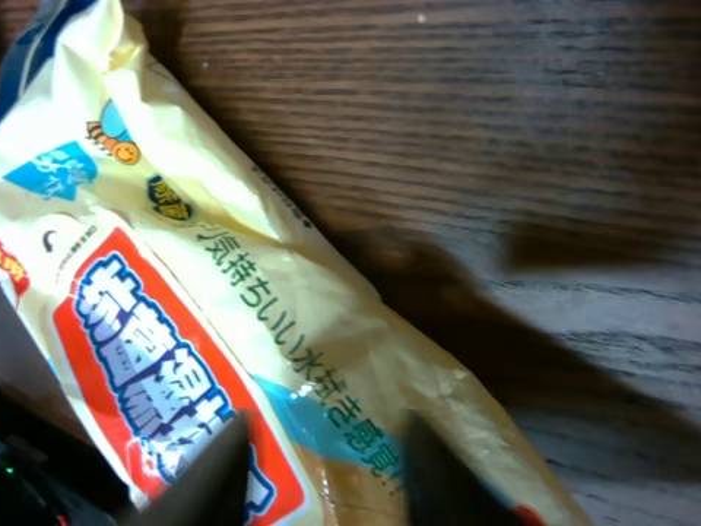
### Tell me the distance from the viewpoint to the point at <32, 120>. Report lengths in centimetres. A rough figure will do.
12

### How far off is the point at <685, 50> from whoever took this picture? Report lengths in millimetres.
78

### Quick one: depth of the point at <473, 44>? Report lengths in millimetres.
91

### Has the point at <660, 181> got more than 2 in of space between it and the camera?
Yep

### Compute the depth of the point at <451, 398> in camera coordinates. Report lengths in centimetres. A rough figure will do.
10

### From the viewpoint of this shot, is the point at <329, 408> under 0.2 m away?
Yep

